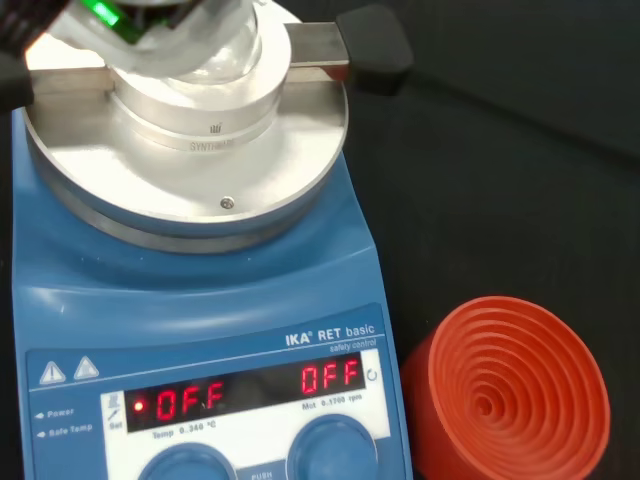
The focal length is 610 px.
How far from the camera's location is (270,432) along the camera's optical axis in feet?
0.86

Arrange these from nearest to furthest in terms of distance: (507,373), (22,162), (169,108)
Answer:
(169,108) → (22,162) → (507,373)

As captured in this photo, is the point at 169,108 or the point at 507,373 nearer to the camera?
the point at 169,108

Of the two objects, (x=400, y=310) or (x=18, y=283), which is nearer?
(x=18, y=283)

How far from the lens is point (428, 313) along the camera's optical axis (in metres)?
0.35

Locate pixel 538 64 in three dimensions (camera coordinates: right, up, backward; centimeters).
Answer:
(16.9, 13.9, -48.4)

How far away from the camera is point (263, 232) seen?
0.889 feet

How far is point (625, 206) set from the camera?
43.4 cm

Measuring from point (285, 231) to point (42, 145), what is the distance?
0.11 m

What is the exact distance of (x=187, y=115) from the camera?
0.774 feet

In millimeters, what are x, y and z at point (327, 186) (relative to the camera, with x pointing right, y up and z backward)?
(2, 27, -304)

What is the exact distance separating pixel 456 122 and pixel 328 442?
0.839 feet

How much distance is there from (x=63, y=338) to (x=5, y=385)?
0.198 feet

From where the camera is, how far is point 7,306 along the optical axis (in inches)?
11.55

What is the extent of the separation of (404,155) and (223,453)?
0.23 metres

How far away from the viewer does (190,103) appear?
233 mm

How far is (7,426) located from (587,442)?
0.876 ft

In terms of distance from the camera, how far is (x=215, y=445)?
10.02 inches

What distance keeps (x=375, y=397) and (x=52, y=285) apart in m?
0.15

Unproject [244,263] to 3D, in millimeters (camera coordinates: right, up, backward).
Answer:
(-35, -10, -273)

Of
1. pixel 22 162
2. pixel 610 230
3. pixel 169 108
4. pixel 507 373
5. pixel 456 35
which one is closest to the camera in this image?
pixel 169 108

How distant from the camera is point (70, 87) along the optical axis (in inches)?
9.81

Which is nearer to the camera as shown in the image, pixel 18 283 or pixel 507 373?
pixel 18 283
